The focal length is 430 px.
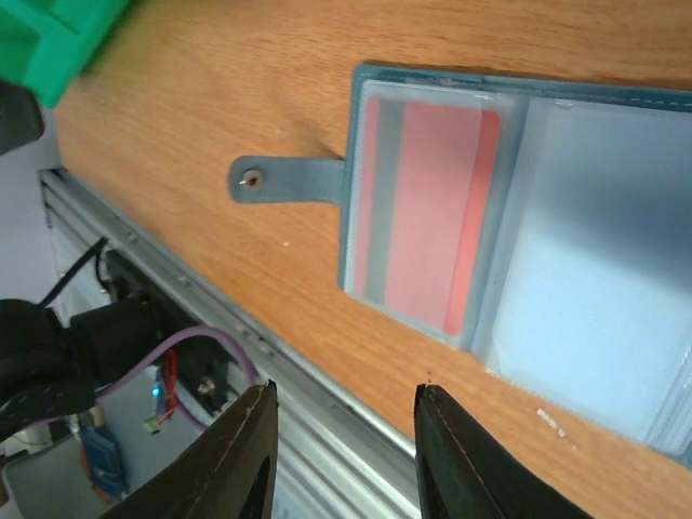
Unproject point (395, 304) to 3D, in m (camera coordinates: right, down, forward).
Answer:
(0.022, 0.020, 0.182)

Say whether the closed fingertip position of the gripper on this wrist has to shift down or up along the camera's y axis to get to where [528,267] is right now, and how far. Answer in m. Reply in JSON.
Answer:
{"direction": "up", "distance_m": 0.030}

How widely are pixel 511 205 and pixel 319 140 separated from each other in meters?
0.100

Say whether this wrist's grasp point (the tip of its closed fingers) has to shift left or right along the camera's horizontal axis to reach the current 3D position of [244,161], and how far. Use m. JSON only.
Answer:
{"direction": "left", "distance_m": 0.042}

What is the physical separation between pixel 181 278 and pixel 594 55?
32.3 centimetres

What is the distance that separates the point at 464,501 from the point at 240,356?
261 millimetres

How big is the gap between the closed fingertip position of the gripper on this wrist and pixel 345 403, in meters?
0.177

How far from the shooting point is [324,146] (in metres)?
0.201

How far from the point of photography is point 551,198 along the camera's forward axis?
0.129 metres

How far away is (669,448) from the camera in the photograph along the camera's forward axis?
0.125 m

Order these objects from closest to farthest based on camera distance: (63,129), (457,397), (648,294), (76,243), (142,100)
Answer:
(648,294) < (457,397) < (142,100) < (63,129) < (76,243)

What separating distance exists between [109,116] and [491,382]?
14.18 inches

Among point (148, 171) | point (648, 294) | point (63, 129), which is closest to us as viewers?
point (648, 294)

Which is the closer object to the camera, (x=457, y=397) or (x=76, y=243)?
(x=457, y=397)

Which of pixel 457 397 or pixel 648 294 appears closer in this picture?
pixel 648 294

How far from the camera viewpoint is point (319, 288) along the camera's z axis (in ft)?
0.759

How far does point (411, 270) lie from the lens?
171 mm

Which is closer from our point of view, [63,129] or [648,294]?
[648,294]

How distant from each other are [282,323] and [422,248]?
128mm

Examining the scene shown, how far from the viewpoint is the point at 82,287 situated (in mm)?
537

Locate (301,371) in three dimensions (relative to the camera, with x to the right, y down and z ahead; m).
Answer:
(-0.028, 0.076, 0.282)

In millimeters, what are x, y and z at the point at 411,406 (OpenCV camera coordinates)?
(33, 73, 207)

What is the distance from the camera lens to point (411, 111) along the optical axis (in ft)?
0.502

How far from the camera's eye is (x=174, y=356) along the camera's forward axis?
357 millimetres

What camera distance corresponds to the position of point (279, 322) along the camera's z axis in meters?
0.266

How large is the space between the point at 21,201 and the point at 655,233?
2.169ft

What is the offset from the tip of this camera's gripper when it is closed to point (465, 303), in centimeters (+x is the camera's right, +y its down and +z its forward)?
(4.5, -1.6, 6.4)
